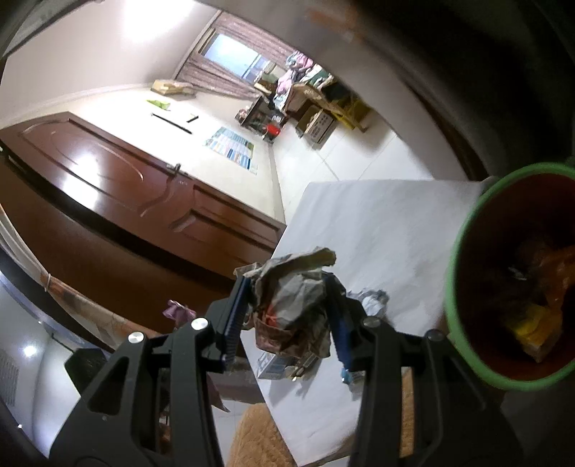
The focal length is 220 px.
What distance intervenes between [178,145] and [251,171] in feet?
2.746

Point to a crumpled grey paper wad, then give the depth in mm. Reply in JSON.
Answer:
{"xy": [294, 301], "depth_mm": 104}

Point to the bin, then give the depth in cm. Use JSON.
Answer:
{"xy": [456, 273], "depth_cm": 17.6}

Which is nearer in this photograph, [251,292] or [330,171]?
[251,292]

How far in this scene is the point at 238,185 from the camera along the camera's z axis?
184.2cm

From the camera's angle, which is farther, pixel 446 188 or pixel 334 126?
pixel 334 126

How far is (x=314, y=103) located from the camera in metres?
1.850

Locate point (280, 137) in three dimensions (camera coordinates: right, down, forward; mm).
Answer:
(-66, -1528, 3589)

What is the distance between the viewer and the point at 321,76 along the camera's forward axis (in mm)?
1399

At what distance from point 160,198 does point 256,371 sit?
839 mm

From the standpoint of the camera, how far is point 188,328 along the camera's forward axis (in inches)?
2.90

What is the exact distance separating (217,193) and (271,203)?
2.283 ft

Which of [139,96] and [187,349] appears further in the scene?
[139,96]

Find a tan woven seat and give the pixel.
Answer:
(258, 435)

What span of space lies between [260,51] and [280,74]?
61.3 cm

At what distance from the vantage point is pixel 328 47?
25.4cm

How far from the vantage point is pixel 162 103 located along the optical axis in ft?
7.036

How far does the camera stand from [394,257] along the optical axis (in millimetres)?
301

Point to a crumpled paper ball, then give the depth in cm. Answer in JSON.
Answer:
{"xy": [373, 300], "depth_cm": 25.0}

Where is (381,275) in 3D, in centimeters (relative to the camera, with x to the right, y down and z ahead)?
(14.7, 7.4, 30.8)

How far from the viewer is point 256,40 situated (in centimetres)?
301.5
